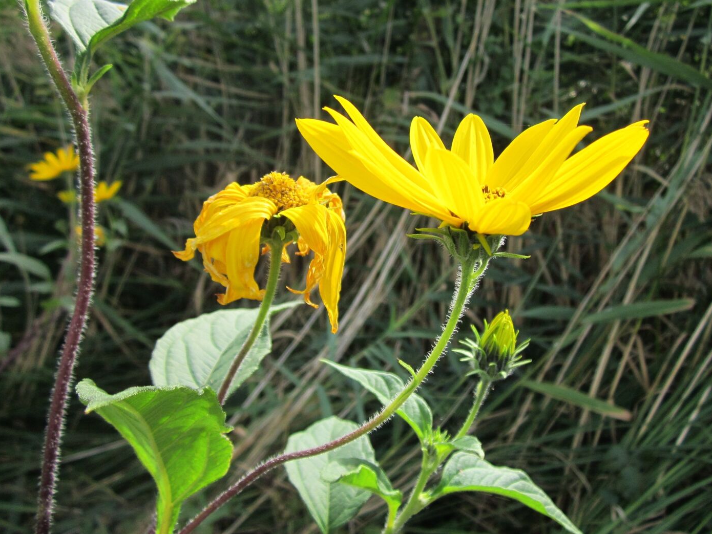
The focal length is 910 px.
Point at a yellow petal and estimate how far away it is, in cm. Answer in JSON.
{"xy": [350, 162], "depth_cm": 20.8}
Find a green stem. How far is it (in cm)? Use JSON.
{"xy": [377, 420], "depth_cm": 21.1}
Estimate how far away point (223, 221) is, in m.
0.229
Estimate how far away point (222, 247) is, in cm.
23.7
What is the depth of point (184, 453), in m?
0.223
